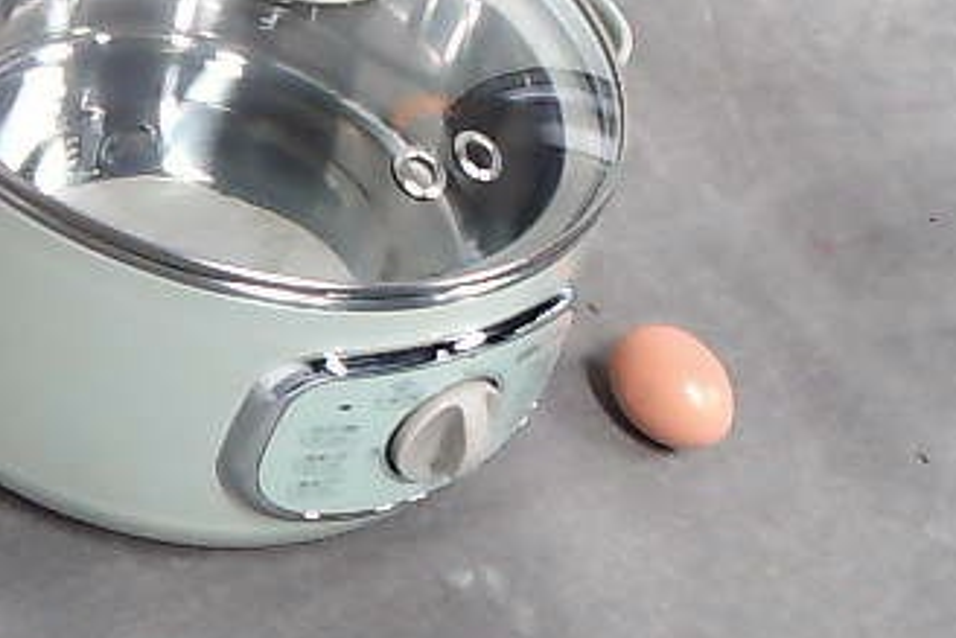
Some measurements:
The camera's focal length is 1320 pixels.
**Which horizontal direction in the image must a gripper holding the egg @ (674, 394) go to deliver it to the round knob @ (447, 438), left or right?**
left

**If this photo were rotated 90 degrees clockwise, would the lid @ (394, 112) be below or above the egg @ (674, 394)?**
above

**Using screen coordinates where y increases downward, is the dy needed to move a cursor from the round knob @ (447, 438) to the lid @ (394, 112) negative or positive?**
negative

